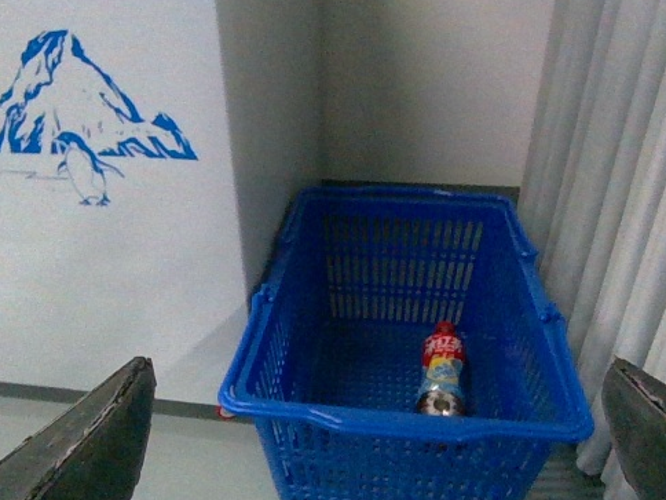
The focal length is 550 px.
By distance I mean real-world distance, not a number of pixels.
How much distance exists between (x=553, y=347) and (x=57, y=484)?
524 mm

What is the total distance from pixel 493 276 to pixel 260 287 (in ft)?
1.052

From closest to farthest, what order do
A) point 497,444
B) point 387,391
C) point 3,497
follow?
point 3,497 → point 497,444 → point 387,391

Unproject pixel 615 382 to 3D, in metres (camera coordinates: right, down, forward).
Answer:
(0.050, 0.023, 0.096)

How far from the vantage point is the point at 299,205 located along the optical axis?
0.789 metres

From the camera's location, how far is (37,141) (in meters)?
0.554

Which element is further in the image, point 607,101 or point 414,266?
point 414,266

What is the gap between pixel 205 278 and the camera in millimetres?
622

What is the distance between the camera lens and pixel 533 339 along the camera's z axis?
57.7cm

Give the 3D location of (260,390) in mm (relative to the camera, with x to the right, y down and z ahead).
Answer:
(-77, 149, 579)

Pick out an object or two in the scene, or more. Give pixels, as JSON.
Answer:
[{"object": "blue plastic mesh basket", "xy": [398, 422]}]

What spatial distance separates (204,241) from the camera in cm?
59.7

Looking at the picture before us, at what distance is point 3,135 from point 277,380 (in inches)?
15.42

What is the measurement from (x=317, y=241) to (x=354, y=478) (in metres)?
0.362

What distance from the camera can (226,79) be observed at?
0.510 metres

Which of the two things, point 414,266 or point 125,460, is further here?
point 414,266

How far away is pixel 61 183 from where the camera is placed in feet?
1.893

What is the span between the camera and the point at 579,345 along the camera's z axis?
2.420ft
